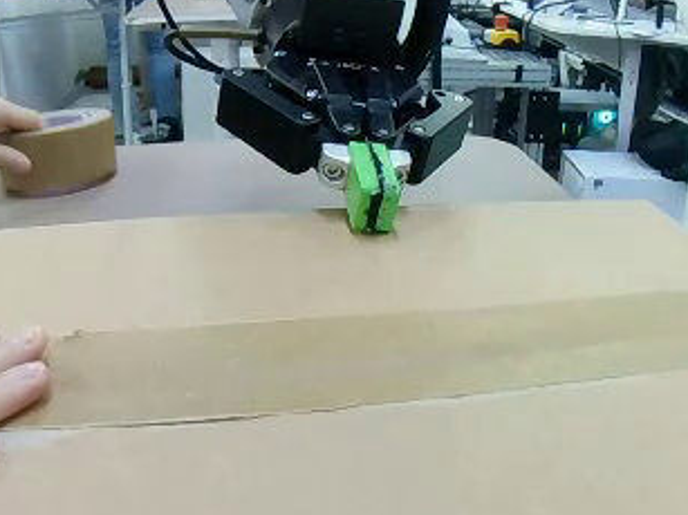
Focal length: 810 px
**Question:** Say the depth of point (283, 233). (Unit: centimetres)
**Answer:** 33.8 cm

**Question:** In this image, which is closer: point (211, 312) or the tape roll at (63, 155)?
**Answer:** point (211, 312)

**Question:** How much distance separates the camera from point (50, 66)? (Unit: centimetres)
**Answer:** 389.8 cm

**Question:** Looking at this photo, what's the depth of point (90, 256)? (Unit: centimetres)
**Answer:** 32.1 cm

